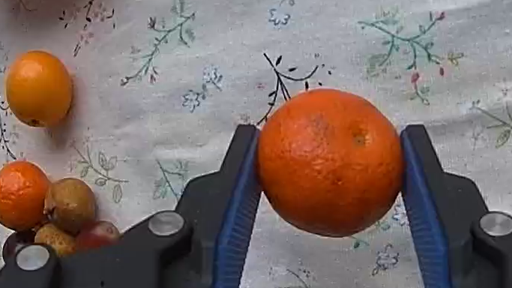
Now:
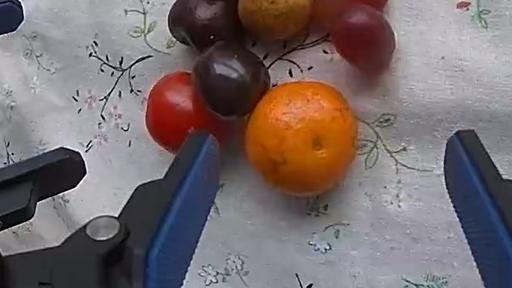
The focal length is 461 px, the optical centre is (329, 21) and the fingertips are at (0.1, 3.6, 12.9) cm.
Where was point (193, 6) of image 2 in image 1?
[12, 250]
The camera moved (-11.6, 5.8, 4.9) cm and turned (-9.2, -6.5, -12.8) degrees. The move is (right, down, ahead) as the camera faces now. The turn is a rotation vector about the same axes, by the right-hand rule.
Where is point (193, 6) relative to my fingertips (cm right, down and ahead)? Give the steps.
Match in image 1: (12, 250)
Lens distortion: too large to triangulate
Depth ≈ 16.4 cm
Right of the camera ≈ -5.0 cm
Down from the camera ≈ -0.6 cm
From the fingertips = (right, down, depth) − fingertips = (-5.0, -0.6, 16.4) − (0.1, 3.6, 12.9) = (-5.1, -4.2, 3.5) cm
Between the fingers? no
